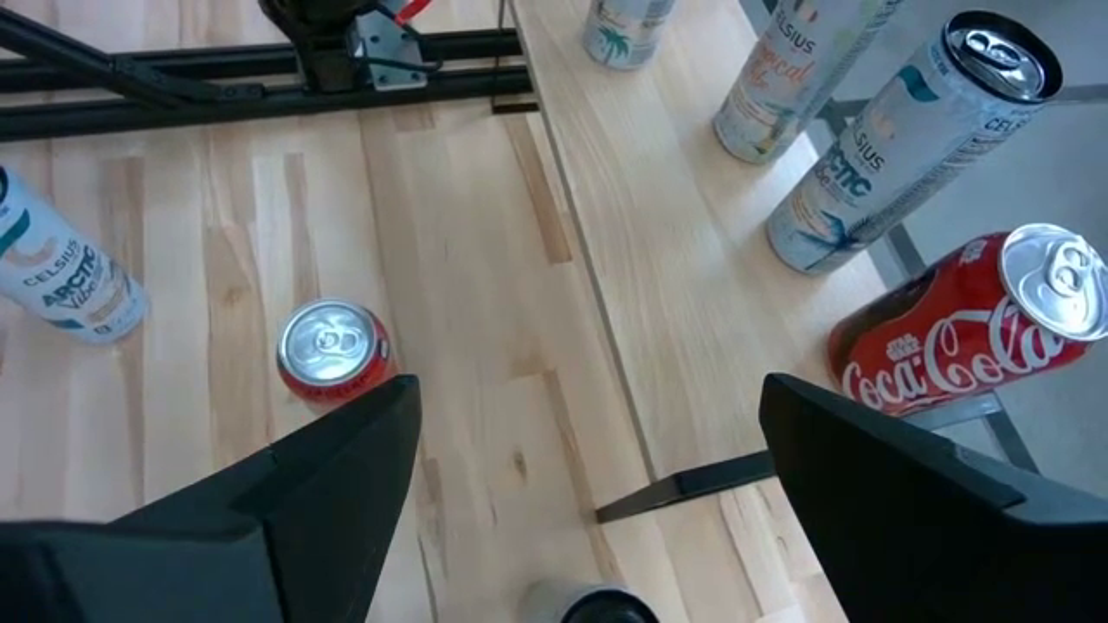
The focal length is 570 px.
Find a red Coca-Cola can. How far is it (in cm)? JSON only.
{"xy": [998, 317], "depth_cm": 23.4}
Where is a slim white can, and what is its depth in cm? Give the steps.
Pixel: (620, 37)
Endpoints: (584, 34), (660, 34)
Apparent size = 660 − 584 = 76 px
Real size ≈ 5.5 cm
Distance = focal length × real size ÷ apparent size = 570 × 5.5 ÷ 76 = 41.2 cm
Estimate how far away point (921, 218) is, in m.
1.722
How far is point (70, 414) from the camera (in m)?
0.396
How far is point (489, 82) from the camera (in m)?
0.565
